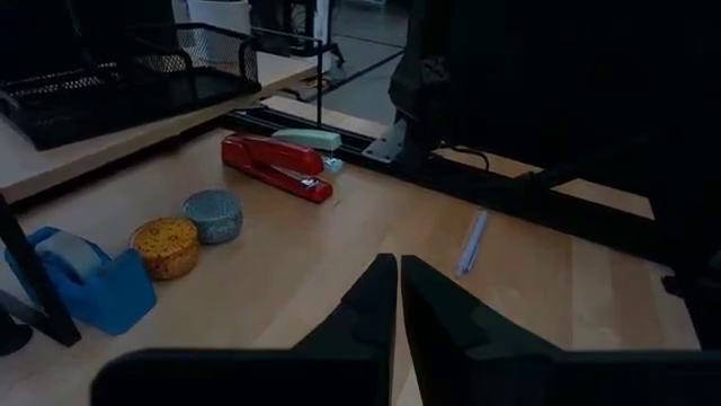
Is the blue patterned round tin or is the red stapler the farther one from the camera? red stapler
